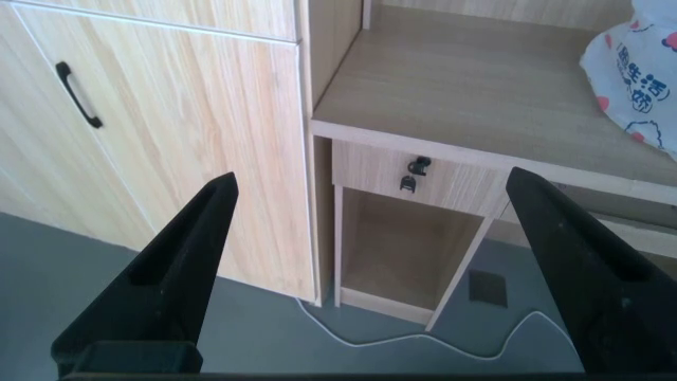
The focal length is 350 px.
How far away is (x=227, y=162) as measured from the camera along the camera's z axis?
0.59 meters

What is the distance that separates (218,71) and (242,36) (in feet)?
0.22

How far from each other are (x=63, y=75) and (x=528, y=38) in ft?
2.58

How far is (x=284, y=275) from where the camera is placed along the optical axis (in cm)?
83.5

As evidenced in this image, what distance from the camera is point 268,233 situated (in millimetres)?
716

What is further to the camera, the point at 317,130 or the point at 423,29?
the point at 423,29

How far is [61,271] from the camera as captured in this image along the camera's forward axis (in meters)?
0.99

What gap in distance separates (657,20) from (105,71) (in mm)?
721

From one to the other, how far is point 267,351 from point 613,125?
84.8cm

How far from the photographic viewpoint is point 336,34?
517mm

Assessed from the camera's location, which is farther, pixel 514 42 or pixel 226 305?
pixel 226 305

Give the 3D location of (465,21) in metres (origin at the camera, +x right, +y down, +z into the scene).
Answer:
(0.259, -0.352, 0.682)

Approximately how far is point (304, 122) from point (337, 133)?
0.05 m

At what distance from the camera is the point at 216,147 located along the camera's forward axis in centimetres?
56.8

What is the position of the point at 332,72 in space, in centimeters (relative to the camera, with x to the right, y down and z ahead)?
(-0.4, -19.8, 54.3)

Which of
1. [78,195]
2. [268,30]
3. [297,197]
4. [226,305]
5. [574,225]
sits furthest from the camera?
[226,305]

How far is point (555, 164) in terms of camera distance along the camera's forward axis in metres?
0.43

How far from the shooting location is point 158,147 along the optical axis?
0.61 meters

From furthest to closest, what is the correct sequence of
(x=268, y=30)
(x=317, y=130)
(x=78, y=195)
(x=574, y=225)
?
(x=78, y=195), (x=317, y=130), (x=268, y=30), (x=574, y=225)

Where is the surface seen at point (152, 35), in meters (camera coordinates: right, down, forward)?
(-0.233, -0.211, 0.445)

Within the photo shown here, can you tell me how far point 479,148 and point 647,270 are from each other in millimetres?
394

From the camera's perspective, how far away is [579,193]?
488 mm

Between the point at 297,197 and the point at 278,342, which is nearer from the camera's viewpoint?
the point at 297,197
